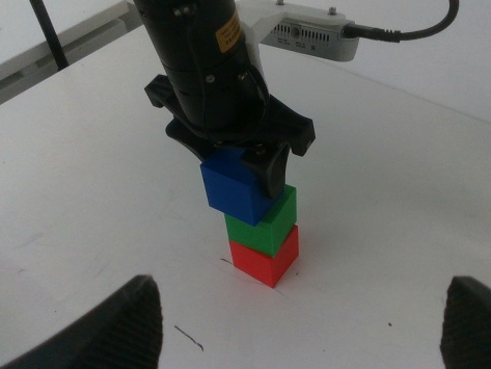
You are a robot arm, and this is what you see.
Along the gripper's pointing direction, the green cube located at <262, 237> lies ahead of the fingertips by 282 millimeters.
To reach the green cube located at <262, 237>, the hand has to go left.
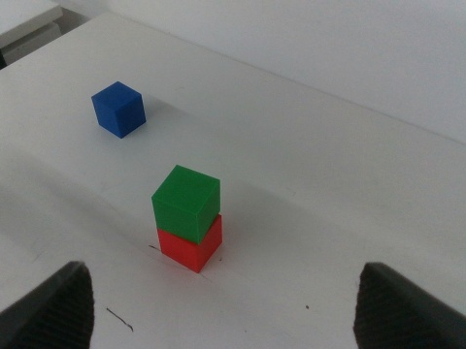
Along the gripper's pointing direction, the green cube located at <186, 197> lies ahead of the fingertips by 284 millimeters.
To reach the green cube located at <186, 197>, the hand has to go left.
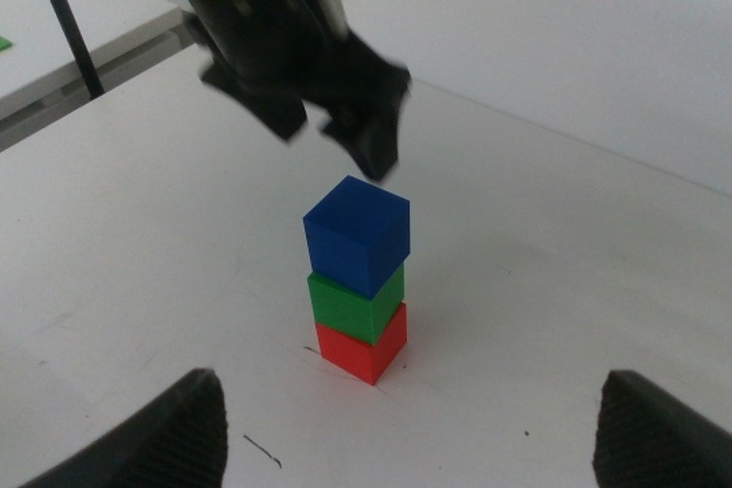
Along the gripper's pointing direction, the green cube located at <355, 315> lies ahead of the fingertips by 282 millimeters.
To reach the blue cube located at <358, 237>, the hand has to go left.
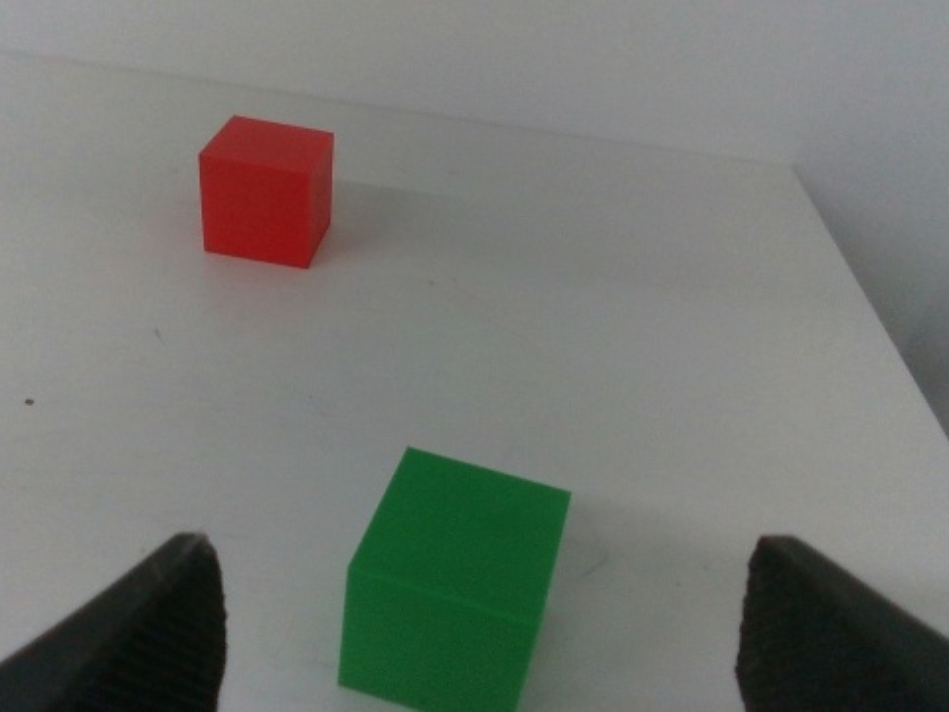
Along the gripper's pointing direction, the red cube located at <263, 159> lies ahead of the fingertips by 323 millimeters.
To reach the red cube located at <263, 159>, the hand has to go left.
